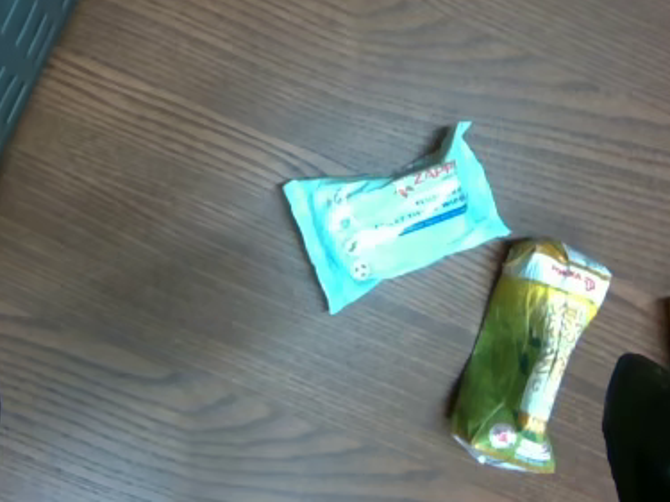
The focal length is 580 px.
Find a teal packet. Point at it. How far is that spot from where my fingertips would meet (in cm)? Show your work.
Where the fingertips would meet: at (286, 387), depth: about 9.5 cm
Teal packet: at (383, 225), depth: about 35.0 cm
Ahead = object depth - fingertip depth = 35.0 - 9.5 = 25.5 cm
Right of the fingertips: about 5.6 cm
Down from the fingertips: about -0.7 cm
Straight-line distance = sqrt(ahead^2 + right^2 + down^2) = sqrt(25.5^2 + 5.6^2 + (-0.7)^2) = 26.1 cm
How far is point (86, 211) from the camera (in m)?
0.363
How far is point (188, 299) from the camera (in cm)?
36.7
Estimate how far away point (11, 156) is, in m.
0.361
